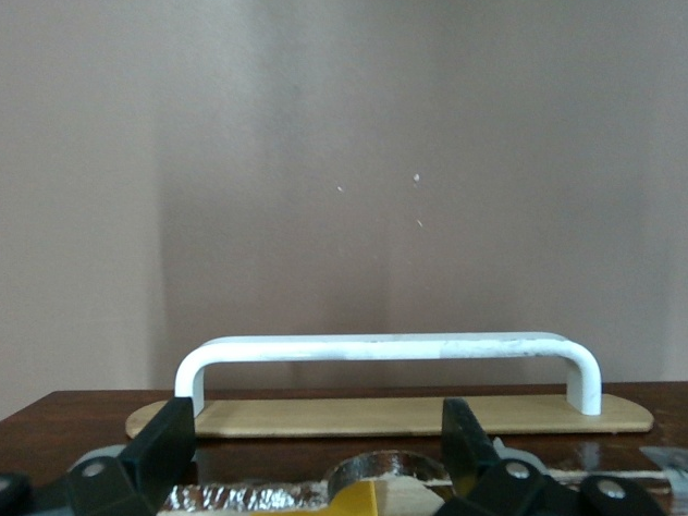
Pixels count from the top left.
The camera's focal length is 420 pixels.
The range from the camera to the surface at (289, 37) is 0.289m.
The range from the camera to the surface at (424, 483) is 0.139m.
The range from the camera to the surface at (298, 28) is 0.289m.
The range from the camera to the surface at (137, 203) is 0.306m.
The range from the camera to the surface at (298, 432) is 0.157m.
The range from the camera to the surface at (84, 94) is 0.296m.
